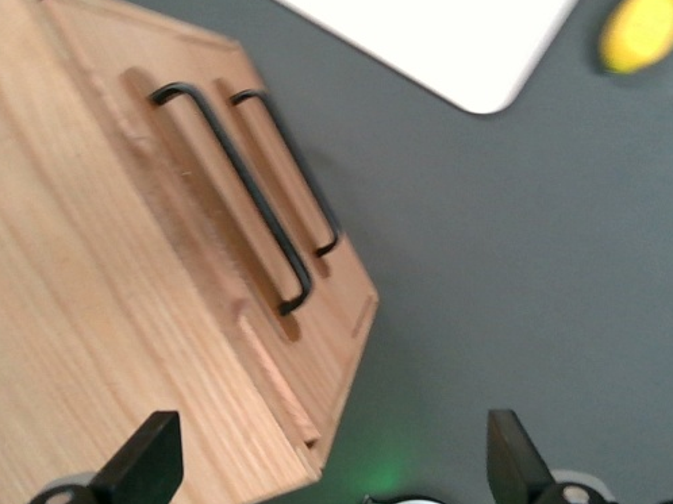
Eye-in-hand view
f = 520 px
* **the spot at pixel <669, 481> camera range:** 24.7 in
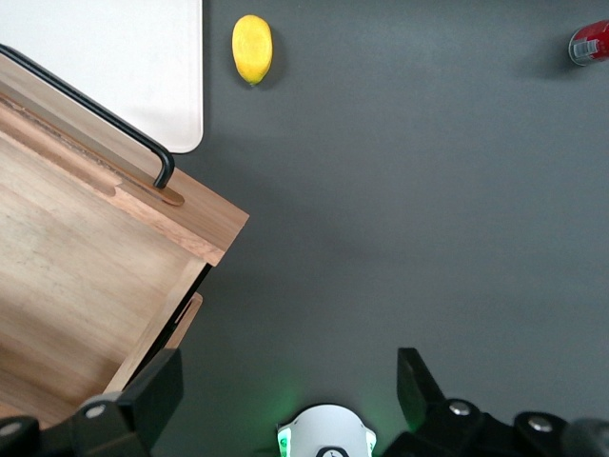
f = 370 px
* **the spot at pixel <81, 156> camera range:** 10.7 in
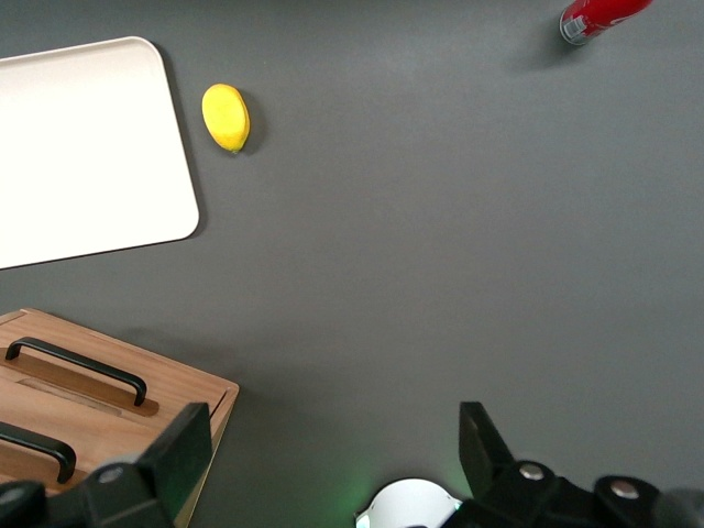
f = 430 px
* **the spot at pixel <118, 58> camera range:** 22.2 in
